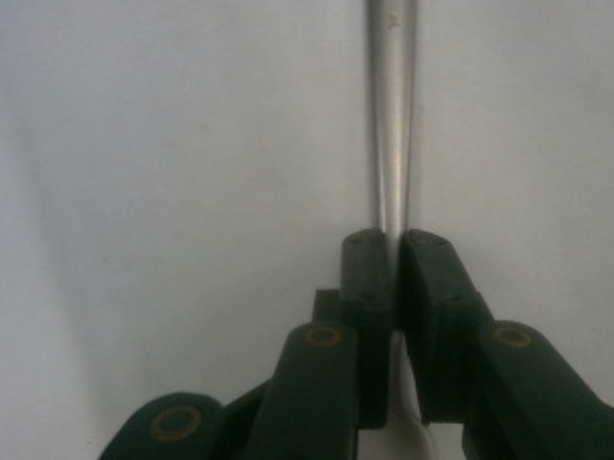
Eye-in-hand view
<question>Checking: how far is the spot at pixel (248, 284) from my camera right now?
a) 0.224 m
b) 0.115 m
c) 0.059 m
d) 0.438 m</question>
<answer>b</answer>
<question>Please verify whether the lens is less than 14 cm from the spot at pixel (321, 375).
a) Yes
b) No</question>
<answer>a</answer>
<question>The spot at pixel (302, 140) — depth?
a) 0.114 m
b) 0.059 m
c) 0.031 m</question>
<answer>a</answer>
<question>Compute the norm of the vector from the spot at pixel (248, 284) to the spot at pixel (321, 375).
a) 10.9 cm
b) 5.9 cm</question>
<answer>b</answer>
